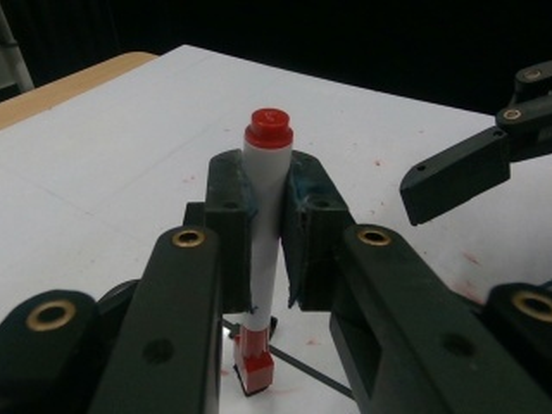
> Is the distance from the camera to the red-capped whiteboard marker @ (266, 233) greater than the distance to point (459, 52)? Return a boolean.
False
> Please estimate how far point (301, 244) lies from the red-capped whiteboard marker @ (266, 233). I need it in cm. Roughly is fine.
Approx. 2 cm
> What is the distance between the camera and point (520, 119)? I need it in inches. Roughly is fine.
Approx. 5 in
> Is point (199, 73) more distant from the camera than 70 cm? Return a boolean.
False
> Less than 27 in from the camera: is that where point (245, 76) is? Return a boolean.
True
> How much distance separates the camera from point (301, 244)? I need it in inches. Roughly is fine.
Approx. 3 in
